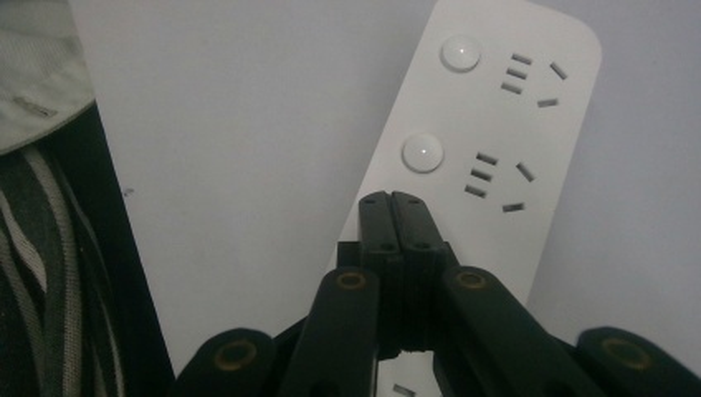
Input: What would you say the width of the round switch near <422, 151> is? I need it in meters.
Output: 0.014 m
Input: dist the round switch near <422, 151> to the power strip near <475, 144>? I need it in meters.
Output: 0.020 m
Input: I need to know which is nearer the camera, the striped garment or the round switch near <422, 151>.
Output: the round switch
